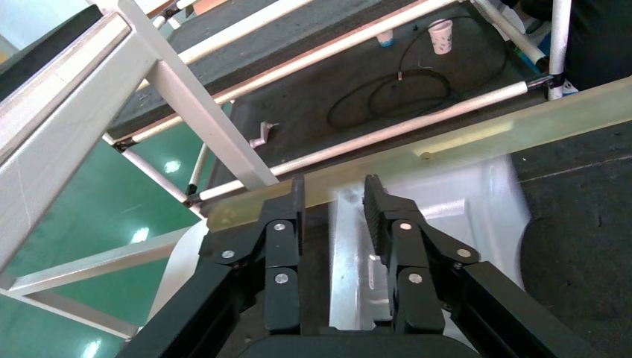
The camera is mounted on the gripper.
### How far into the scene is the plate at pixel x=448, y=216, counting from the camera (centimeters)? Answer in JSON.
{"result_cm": 22.9}

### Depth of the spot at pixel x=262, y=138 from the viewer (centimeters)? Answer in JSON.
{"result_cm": 112.0}

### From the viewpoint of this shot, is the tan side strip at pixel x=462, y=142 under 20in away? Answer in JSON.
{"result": true}

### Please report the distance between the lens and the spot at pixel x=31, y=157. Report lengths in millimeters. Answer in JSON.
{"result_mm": 172}

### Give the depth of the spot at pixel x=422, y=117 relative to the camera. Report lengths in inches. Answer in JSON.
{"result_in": 31.8}

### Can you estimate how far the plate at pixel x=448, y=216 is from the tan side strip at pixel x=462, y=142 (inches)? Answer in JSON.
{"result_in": 2.8}

